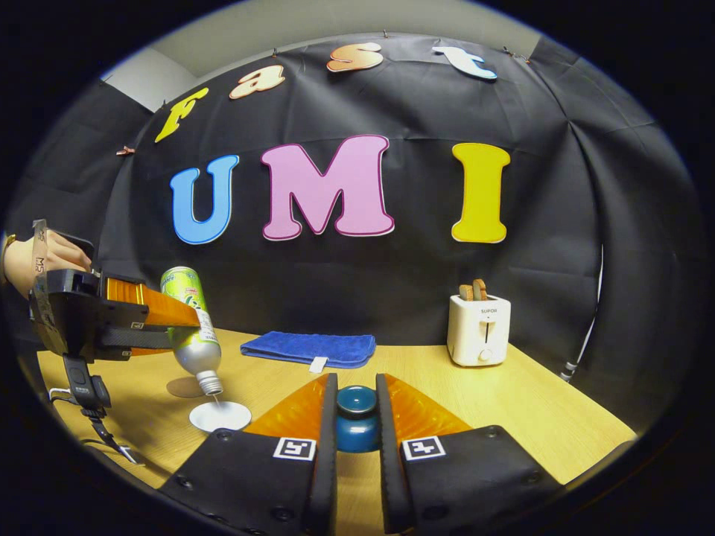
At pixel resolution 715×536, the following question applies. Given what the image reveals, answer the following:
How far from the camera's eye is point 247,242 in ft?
2.315

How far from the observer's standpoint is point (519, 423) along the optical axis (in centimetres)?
21.9

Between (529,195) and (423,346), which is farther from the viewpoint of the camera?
(423,346)

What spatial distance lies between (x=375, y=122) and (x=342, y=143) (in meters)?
0.125

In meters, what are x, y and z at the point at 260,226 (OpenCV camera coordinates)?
(-0.300, -0.147, 0.689)

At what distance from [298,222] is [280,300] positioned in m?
0.281

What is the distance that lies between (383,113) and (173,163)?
0.864m

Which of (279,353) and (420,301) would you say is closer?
(279,353)

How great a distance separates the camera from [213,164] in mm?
672

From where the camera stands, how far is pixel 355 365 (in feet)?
1.771

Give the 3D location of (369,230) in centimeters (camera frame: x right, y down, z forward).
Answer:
(3.3, -11.5, 63.6)

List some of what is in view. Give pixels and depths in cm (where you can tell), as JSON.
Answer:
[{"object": "dark blue teacup lid", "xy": [356, 420], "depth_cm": 9.9}, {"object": "wooden table", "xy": [532, 401], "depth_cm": 26.5}, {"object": "folded blue cloth", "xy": [310, 349], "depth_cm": 61.9}, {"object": "white toaster", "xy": [479, 327], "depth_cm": 43.5}, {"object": "cup", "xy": [219, 416]}]

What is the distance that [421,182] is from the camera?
0.584 metres

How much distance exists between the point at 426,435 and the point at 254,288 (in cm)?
75.9

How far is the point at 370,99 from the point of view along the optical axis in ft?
1.886

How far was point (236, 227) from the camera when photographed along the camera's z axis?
2.303 feet

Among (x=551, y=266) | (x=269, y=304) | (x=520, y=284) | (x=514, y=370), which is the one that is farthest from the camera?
(x=269, y=304)

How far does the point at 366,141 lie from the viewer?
1.934ft
